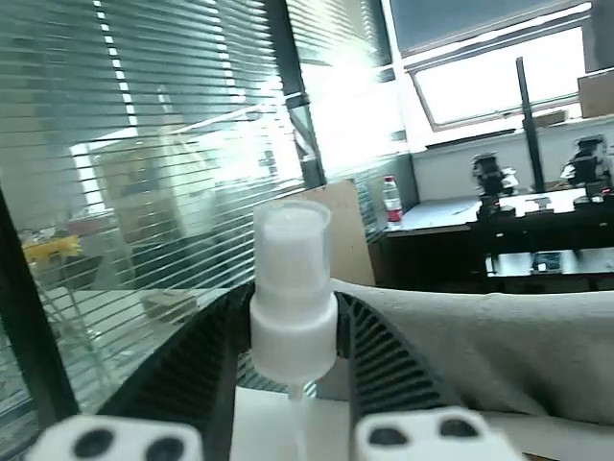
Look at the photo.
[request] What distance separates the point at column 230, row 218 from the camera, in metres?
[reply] 1.062
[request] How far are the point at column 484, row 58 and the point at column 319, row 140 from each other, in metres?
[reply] 1.054
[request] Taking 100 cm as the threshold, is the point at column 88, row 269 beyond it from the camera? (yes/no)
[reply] no
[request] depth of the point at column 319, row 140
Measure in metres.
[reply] 1.463
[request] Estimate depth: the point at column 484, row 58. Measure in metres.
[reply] 2.000
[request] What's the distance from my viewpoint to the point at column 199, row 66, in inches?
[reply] 40.2
